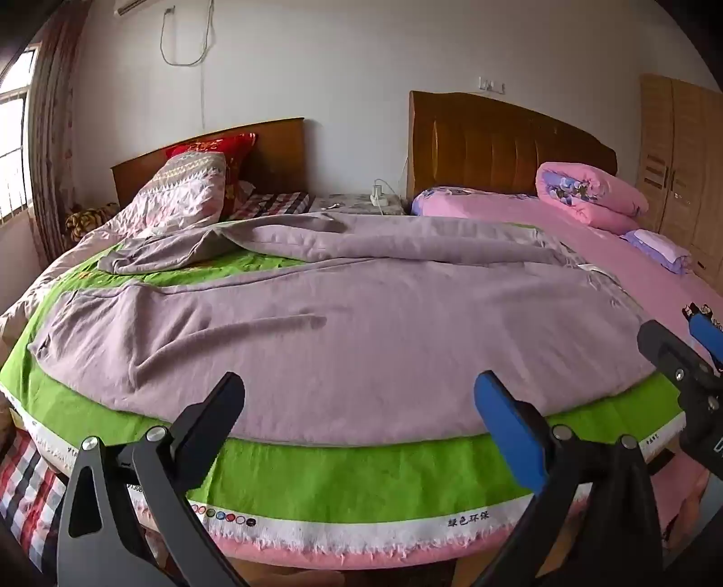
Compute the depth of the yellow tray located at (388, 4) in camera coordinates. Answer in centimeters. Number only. no yellow tray in this image
How far is the green cloth located at (362, 474) from me, looking through this camera (centimeters)? Number only. 14.7
What is the true 3D distance from the patterned quilt located at (181, 199) to pixel (133, 381) (centimeters)? Number only. 113.8
For my depth test, please say which of pixel (309, 147) and pixel (591, 352) is the farther object. pixel (309, 147)
